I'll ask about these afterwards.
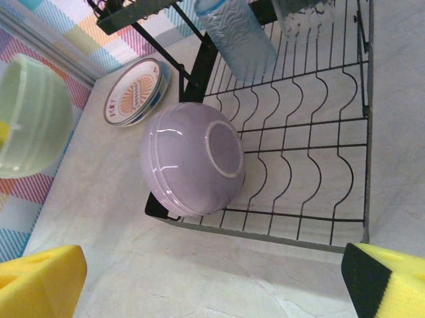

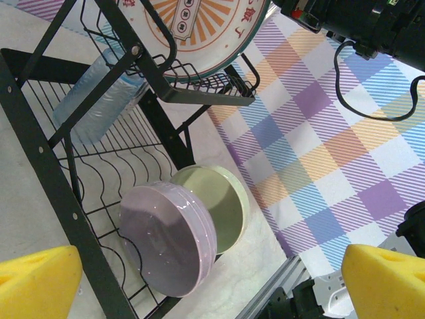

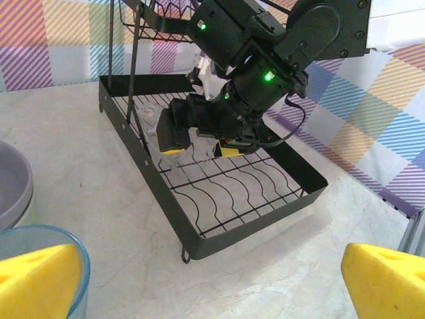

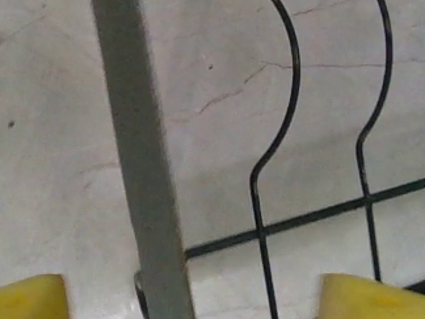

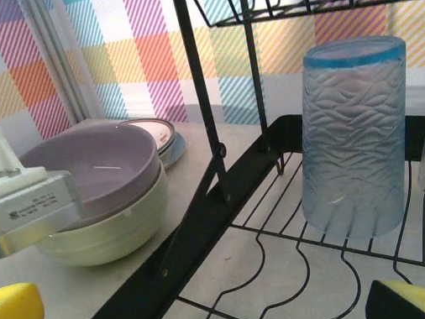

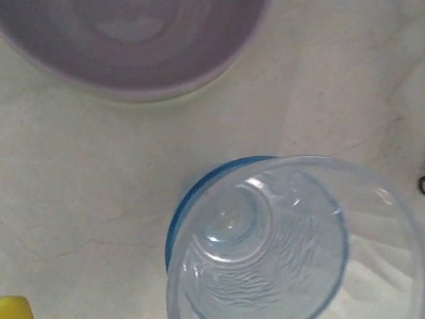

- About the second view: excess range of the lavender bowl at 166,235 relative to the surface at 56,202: 6.6 cm
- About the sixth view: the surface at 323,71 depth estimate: 31.6 cm
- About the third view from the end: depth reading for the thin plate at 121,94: 14.0 cm
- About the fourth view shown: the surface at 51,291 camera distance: 8.5 cm
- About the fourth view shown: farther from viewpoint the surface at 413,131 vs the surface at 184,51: the surface at 413,131
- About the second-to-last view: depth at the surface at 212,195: 27.6 cm
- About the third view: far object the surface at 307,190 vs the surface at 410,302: the surface at 307,190
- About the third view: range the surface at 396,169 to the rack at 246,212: 44.4 cm
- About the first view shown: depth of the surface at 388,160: 30.2 cm
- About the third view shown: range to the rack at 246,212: 44.5 cm
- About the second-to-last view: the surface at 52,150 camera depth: 36.8 cm
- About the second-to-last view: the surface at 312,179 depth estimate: 28.3 cm
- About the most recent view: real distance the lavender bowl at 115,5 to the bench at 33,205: 15.2 cm
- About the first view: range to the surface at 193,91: 47.2 cm
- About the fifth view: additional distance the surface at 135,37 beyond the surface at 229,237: 31.2 cm
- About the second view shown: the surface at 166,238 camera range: 38.5 cm
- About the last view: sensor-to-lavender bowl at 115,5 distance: 25.7 cm
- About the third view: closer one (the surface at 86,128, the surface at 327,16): the surface at 327,16
